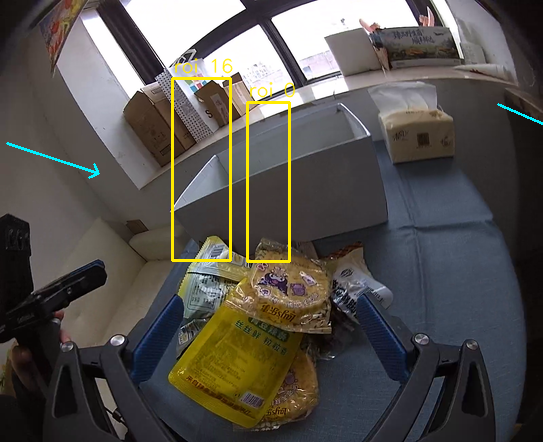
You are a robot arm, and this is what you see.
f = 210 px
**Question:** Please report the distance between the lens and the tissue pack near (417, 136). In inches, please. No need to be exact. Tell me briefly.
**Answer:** Somewhere near 10 inches.

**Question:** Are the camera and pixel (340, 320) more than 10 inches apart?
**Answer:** no

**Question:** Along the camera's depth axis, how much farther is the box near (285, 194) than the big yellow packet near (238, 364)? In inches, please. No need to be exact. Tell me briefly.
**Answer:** Roughly 4 inches farther from the camera.

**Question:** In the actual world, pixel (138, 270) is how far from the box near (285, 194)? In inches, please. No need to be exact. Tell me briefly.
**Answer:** About 52 inches, straight-line.

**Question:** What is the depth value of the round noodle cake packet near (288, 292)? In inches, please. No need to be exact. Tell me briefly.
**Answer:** Close to 7 inches.

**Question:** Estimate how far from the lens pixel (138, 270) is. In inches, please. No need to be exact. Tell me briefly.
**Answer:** Around 46 inches.

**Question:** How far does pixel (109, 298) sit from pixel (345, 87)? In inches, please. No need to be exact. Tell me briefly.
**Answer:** About 57 inches.

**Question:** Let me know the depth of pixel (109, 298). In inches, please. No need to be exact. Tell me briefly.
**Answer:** Close to 37 inches.

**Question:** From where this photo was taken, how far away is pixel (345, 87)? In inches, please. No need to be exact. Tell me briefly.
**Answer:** Approximately 15 inches.

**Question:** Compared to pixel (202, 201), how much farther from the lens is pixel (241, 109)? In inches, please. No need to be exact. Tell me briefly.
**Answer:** Approximately 21 inches.

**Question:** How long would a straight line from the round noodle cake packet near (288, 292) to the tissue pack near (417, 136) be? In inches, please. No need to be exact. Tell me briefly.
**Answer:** Close to 13 inches.

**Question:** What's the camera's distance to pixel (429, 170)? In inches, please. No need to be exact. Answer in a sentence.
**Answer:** The depth is 10 inches.

